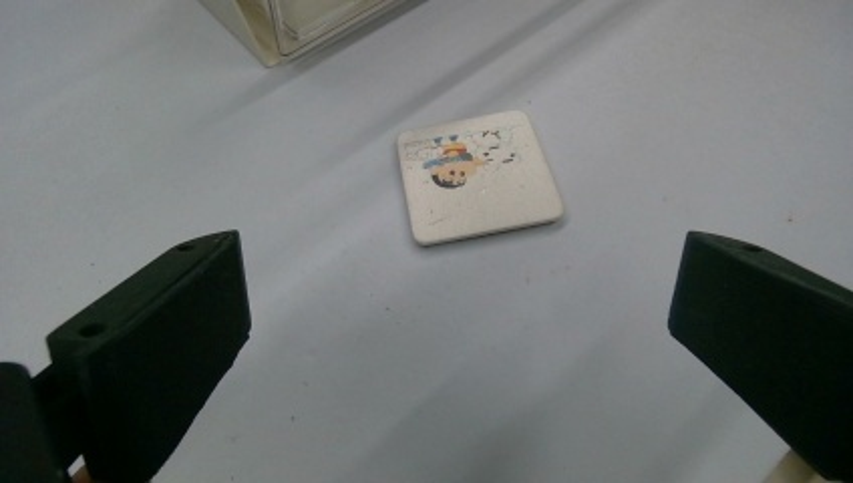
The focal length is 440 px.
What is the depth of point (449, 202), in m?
0.174
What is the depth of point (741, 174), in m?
0.169
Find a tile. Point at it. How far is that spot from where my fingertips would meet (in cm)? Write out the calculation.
Where the fingertips would meet: at (465, 249), depth ≈ 11.2 cm
Tile: at (479, 178), depth ≈ 17.9 cm
Ahead = object depth − fingertip depth = 17.9 − 11.2 = 6.7 cm
Right of the fingertips ≈ 1.2 cm
Down from the fingertips ≈ -2.8 cm
Total distance = √(ahead² + right² + down²) = √(6.7² + 1.2² + (-2.8)²) = 7.4 cm
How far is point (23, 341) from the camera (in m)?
0.163
